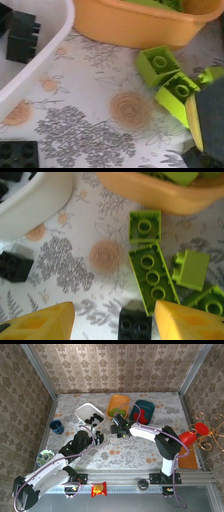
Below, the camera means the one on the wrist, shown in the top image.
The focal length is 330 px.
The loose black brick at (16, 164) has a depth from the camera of 0.227 m.
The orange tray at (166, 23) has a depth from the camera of 0.309 m.
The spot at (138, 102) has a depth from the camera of 0.314 m.
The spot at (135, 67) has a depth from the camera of 0.340 m.
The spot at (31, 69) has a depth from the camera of 0.221 m.
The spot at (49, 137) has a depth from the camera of 0.267 m.
